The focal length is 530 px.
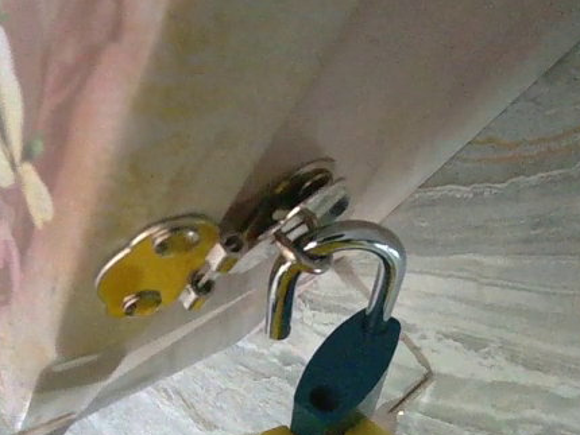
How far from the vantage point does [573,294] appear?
0.10m

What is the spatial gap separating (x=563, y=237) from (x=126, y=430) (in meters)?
0.31

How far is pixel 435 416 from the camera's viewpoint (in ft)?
0.45

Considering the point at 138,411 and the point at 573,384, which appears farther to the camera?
the point at 138,411

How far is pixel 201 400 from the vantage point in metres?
0.24

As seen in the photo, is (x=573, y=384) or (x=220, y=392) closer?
(x=573, y=384)

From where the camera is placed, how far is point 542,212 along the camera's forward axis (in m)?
0.10

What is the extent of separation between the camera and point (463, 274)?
0.12m

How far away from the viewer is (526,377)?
113 mm

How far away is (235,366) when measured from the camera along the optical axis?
207 millimetres

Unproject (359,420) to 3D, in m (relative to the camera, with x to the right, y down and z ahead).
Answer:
(0.012, 0.034, 0.085)

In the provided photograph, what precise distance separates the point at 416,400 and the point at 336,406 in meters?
0.07

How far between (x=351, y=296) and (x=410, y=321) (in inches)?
0.81

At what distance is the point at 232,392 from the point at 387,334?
0.14 meters

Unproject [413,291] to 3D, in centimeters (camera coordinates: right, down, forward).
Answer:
(3.1, 1.9, 13.2)

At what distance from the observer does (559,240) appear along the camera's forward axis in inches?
3.99

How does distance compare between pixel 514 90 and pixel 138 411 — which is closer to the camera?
pixel 514 90

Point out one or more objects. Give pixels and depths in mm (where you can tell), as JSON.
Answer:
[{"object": "hasp", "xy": [173, 265]}, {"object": "small blue padlock", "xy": [347, 364], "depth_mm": 84}]
